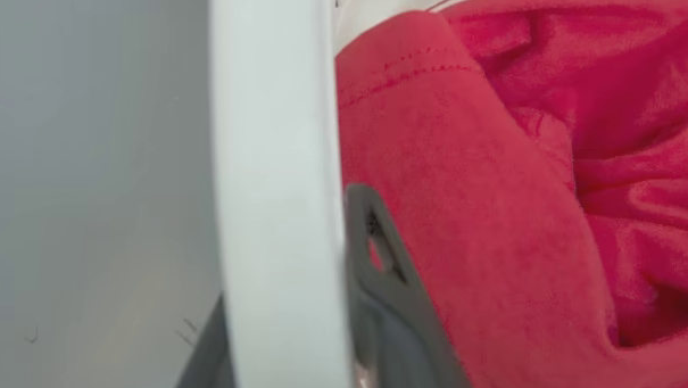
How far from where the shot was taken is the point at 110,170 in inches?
7.46

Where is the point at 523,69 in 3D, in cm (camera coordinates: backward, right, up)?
(-16.1, 5.1, 3.6)

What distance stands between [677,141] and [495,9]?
65 mm

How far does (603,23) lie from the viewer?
0.522ft

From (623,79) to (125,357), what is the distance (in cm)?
18.3

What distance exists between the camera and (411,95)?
138 mm

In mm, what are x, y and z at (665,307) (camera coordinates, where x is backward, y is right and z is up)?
(-163, 91, -32)

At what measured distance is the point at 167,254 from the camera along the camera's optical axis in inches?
7.58

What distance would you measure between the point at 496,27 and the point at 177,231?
124mm

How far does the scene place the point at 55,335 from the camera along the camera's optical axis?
18.6 centimetres

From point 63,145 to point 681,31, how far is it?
7.77 inches

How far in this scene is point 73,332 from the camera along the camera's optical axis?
187mm

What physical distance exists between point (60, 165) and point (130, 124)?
2.8cm

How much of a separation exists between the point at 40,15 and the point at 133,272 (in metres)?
0.097

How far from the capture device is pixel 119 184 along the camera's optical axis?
0.190 meters

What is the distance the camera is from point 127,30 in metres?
0.191

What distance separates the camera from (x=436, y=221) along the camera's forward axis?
134 millimetres

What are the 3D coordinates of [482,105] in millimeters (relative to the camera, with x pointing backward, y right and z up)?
(-134, 33, 21)
